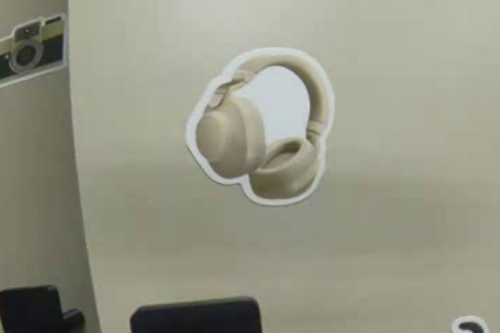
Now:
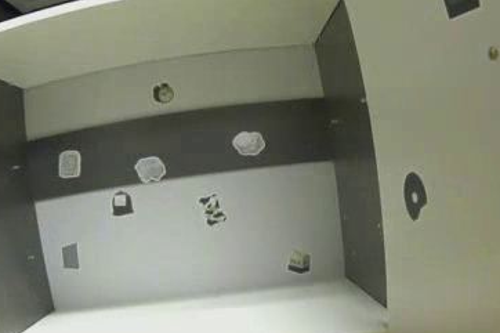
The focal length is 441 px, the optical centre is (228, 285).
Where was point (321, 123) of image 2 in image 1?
hidden
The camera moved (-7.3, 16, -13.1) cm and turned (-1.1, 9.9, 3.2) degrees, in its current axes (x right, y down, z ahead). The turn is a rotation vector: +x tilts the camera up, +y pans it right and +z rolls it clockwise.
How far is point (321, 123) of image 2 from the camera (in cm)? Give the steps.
Same point in image 1: hidden, so can't triangulate
Depth ≈ 67.2 cm
